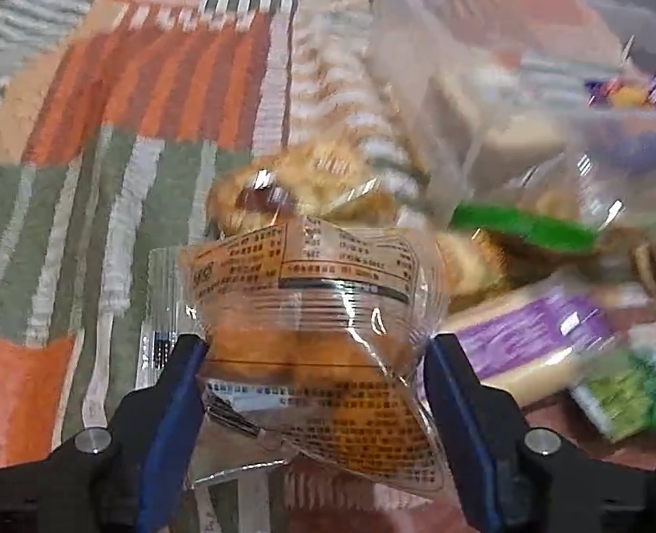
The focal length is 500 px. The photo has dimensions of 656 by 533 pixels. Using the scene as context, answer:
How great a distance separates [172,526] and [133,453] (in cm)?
9.9

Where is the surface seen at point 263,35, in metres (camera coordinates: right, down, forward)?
(-0.049, -0.175, 0.344)

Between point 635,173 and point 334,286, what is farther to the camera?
point 635,173

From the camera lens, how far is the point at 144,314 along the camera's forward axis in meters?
0.189

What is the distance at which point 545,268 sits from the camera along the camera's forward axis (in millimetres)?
205

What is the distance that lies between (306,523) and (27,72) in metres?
0.350

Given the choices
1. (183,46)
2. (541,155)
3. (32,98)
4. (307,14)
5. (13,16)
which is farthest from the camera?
(307,14)

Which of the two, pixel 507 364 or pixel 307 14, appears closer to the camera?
pixel 507 364

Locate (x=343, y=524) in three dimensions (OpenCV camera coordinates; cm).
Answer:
(0.6, 9.3, 16.0)

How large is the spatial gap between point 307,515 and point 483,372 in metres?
0.081

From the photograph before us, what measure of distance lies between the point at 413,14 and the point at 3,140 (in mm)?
269

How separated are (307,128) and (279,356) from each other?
0.701 ft

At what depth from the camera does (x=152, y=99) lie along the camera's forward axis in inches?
10.98

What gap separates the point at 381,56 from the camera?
1.000 feet

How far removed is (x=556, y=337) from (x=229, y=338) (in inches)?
4.80

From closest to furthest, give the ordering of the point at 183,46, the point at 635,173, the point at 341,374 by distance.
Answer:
the point at 341,374 < the point at 635,173 < the point at 183,46

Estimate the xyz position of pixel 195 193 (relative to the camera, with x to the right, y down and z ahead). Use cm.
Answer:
(-6.9, -3.8, 25.0)

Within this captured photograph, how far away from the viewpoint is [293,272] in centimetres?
11.3

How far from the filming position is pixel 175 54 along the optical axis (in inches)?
12.29

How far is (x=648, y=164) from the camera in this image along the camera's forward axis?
248 millimetres

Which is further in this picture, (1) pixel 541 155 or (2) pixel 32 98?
(2) pixel 32 98

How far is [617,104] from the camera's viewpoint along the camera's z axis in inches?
10.65

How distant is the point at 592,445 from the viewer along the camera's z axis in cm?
16.5
